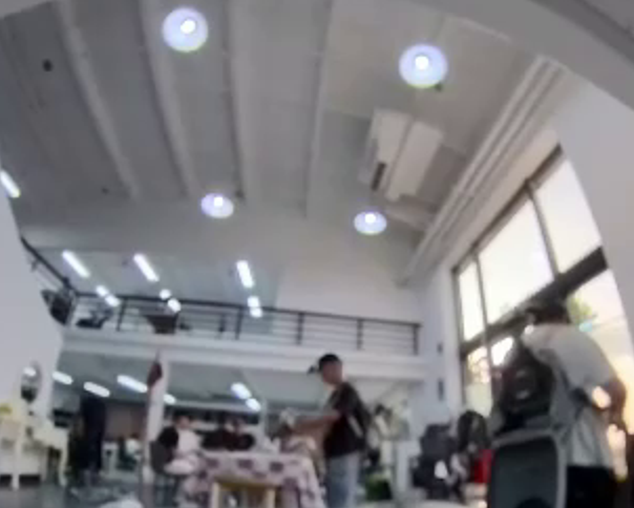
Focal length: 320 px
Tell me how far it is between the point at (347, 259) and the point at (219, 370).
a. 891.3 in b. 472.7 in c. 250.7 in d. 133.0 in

d

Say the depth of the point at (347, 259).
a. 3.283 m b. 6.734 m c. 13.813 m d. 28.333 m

b

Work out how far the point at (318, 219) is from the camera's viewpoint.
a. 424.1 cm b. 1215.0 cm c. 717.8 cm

c

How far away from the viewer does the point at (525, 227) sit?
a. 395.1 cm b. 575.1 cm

a

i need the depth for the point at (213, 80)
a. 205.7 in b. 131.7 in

a

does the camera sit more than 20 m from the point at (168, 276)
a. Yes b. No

b

